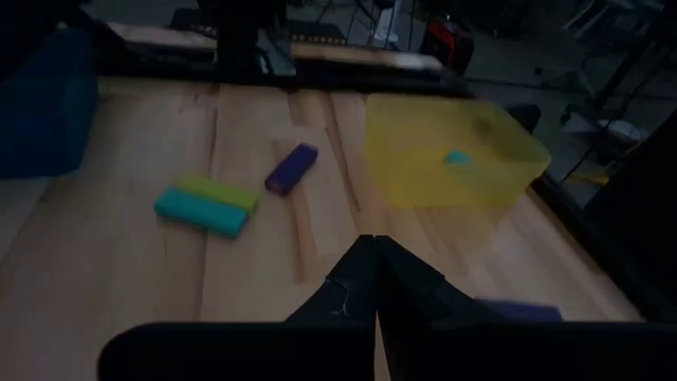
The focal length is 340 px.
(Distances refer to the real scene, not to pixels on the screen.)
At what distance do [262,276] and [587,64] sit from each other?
157.04 inches

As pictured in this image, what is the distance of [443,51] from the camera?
2.489 metres

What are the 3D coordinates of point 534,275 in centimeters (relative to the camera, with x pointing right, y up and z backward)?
(18.6, -8.0, -32.9)

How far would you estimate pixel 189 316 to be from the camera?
0.789ft

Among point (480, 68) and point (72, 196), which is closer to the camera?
point (72, 196)

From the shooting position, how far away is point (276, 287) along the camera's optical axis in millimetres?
269

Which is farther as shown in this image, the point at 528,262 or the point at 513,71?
the point at 513,71

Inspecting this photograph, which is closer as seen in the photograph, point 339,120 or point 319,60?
point 339,120

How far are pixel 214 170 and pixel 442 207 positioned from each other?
0.246 metres

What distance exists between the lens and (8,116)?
27.1 cm

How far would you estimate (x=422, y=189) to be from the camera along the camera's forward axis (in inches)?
13.79

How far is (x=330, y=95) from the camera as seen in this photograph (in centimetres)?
51.8

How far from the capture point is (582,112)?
2.565 metres

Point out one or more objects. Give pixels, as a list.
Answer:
- yellow tray [455,159]

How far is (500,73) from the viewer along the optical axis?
3169 millimetres

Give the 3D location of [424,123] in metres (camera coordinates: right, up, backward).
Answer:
(0.107, 0.090, -0.442)

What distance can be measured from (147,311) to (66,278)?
6.6 centimetres

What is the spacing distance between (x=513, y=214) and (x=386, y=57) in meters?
0.392
